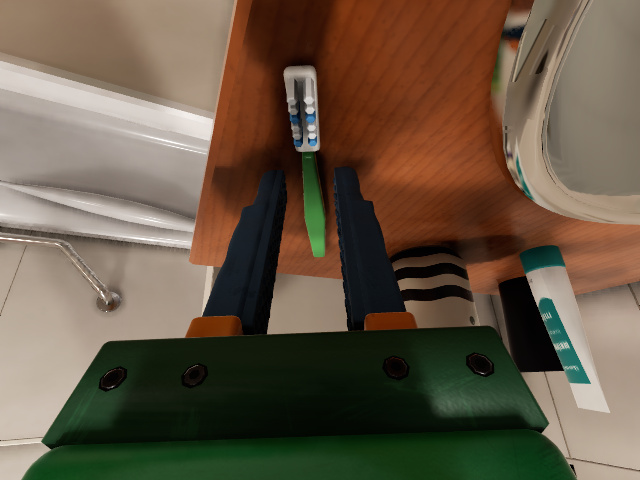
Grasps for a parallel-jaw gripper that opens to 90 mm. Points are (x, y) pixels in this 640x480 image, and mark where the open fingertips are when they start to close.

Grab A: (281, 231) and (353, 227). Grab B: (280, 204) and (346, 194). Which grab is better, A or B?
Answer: B

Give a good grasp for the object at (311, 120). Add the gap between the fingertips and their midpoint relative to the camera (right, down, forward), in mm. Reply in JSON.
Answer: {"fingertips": [[284, 196], [340, 193]], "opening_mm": 35, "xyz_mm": [-5, -28, 192]}

